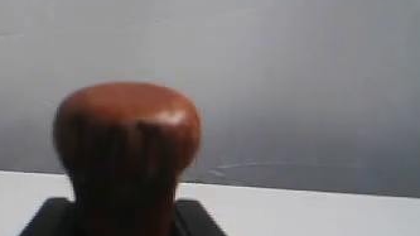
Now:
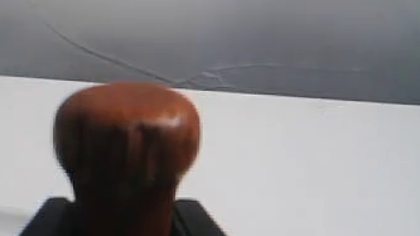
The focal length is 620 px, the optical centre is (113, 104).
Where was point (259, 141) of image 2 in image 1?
[254, 228]
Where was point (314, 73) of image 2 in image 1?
[315, 170]
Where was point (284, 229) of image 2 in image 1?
out of view
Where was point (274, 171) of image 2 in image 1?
out of view
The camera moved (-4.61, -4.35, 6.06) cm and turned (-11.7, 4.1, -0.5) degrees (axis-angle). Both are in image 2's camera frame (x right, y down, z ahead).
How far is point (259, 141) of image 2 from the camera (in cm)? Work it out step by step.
Match in image 1: (254, 228)
Lens distortion: small
Without the rotation = (254, 228) rotated by (11.7, -4.1, 0.5) degrees = (205, 100)
Shift in x = 205 - 259 = -54 px
Pixels from centre = 205 - 113 = 92 px
Depth = (focal length × move right - pixels from centre × move ahead) / shift = (620 × (-4.61) - 92 × 6.06) / (-54) = (-2858.2 - 557.52) / (-54) = -3415.72 / (-54) = 63.3 cm
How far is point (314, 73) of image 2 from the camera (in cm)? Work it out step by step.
Match in image 1: (315, 170)
Lens distortion: small
Without the rotation = (315, 170) rotated by (11.7, -4.1, 0.5) degrees = (267, 44)
Shift in x = 267 - 314 = -47 px
Pixels from centre = 267 - 113 = 154 px
Depth = (focal length × move right - pixels from centre × move ahead) / shift = (620 × (-4.61) - 154 × 6.06) / (-47) = (-2858.2 - 933.24) / (-47) = -3791.44 / (-47) = 80.7 cm
